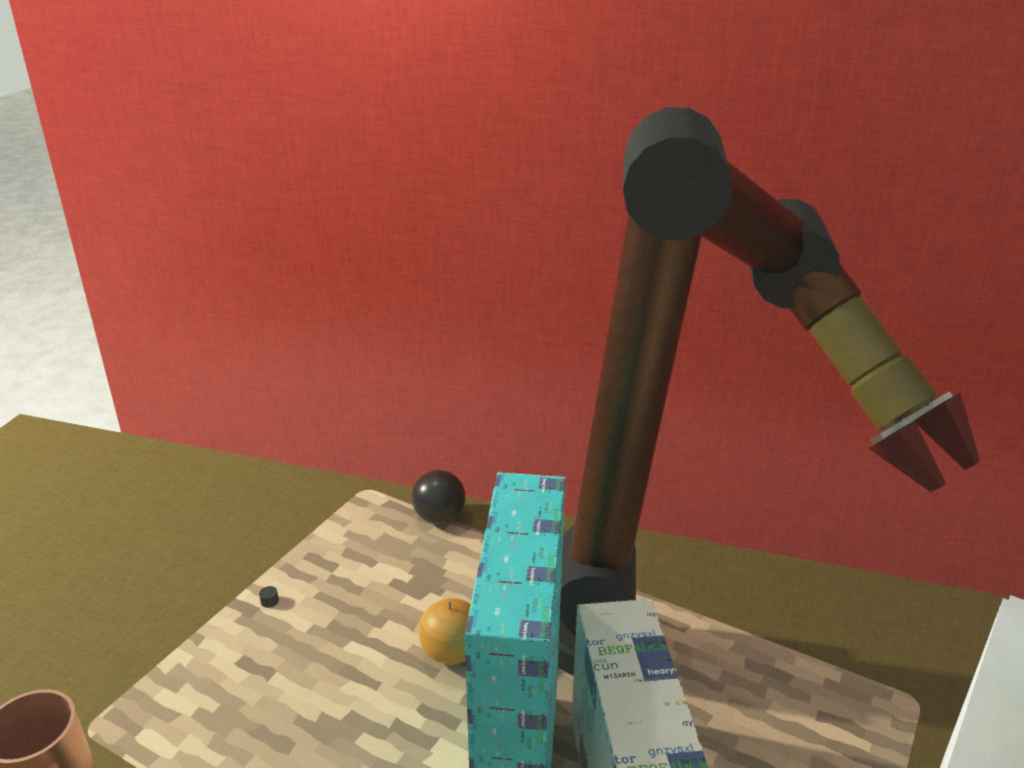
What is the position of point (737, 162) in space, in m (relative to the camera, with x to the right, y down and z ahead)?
(0.264, -0.259, 1.078)

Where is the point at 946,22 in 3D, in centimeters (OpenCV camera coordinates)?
(44.7, -37.2, 94.8)

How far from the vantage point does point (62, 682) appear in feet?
3.049

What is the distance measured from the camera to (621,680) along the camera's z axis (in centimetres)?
74.0

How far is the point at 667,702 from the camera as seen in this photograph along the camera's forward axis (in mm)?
721

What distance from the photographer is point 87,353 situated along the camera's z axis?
295.3 cm

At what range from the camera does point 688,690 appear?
3.026ft

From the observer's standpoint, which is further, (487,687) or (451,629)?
(451,629)

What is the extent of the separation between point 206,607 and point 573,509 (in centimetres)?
58.2

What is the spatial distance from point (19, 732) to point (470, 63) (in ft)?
2.765

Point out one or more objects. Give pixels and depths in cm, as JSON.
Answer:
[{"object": "box", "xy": [516, 626], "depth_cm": 62.6}, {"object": "cap", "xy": [268, 596], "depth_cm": 101.5}]

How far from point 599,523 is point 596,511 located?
1.3cm

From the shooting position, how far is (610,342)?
2.539 ft

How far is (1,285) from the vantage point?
11.128 ft

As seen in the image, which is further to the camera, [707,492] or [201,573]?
[707,492]

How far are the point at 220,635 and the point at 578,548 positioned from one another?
0.403 meters

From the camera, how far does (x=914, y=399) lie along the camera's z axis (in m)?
0.807

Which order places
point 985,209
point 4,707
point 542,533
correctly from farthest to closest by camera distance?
point 985,209 → point 4,707 → point 542,533
